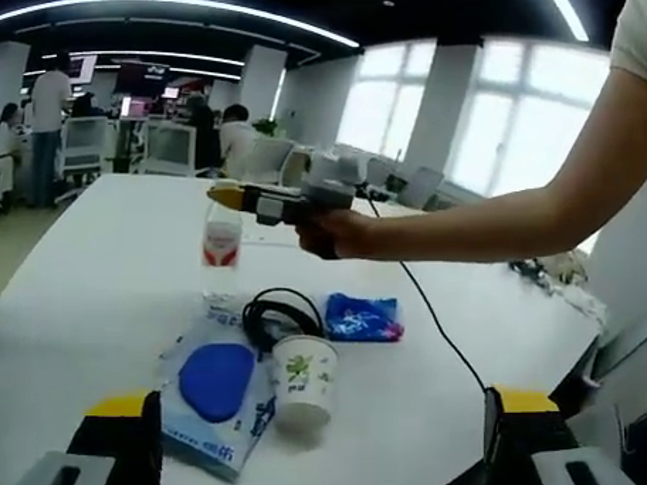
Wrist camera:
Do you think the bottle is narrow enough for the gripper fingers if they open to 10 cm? yes
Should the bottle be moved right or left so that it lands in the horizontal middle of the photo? right
